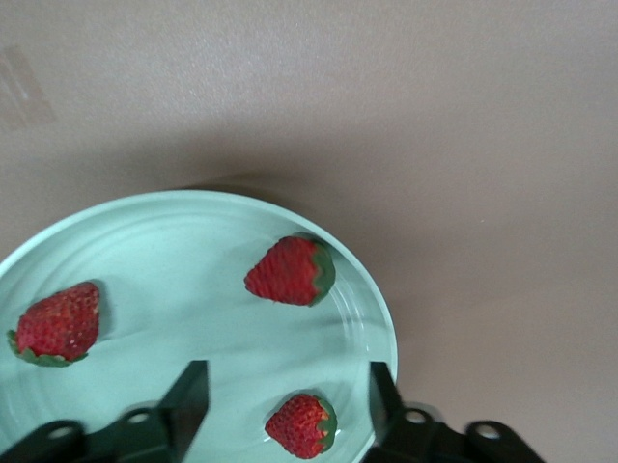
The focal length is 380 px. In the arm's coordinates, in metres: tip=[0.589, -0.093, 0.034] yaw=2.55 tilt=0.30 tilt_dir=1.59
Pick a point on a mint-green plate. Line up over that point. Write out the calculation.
Mint-green plate: pixel (168, 256)
Where the gripper would land: (280, 331)
Offset right in the image ≈ -0.051 m
Offset up in the image ≈ 0.047 m
Image right, in the arm's axes = (cos(yaw), sin(yaw)) = (cos(2.55), sin(2.55)) = (-0.830, 0.558)
Image up, in the arm's axes = (-sin(yaw), cos(yaw)) = (-0.558, -0.830)
Move = offset right · image right + offset up · image up = -0.051 · (-0.830, 0.558) + 0.047 · (-0.558, -0.830) = (0.016, -0.067) m
Target = tip + move = (0.589, -0.093) + (0.016, -0.067) = (0.605, -0.160) m
Length of the move = √(0.016² + (-0.067)²) = 0.069 m
Already lined up (within 0.02 m)? 0.069 ≥ 0.02, so no
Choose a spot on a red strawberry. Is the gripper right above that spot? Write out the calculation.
Red strawberry: pixel (294, 274)
Where the gripper would land: (280, 331)
Offset right in the image ≈ 0.006 m
Offset up in the image ≈ 0.043 m
Image right, in the arm's axes = (cos(yaw), sin(yaw)) = (cos(2.55), sin(2.55)) = (-0.830, 0.558)
Image up, in the arm's axes = (-sin(yaw), cos(yaw)) = (-0.558, -0.830)
Move = offset right · image right + offset up · image up = 0.006 · (-0.830, 0.558) + 0.043 · (-0.558, -0.830) = (-0.029, -0.032) m
Target = tip + move = (0.589, -0.093) + (-0.029, -0.032) = (0.560, -0.125) m
Length of the move = √((-0.029)² + (-0.032)²) = 0.043 m
Lined up (within 0.02 m)? 0.043 ≥ 0.02, so no
